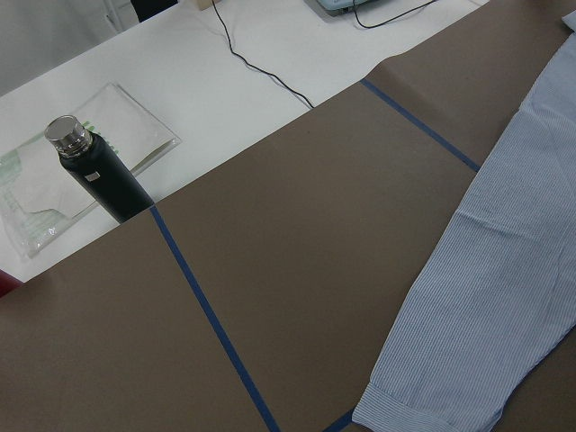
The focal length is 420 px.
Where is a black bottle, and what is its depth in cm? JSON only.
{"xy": [86, 157], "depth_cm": 59.6}
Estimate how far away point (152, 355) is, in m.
0.512
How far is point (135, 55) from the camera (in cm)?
103.7
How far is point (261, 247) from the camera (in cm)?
56.5
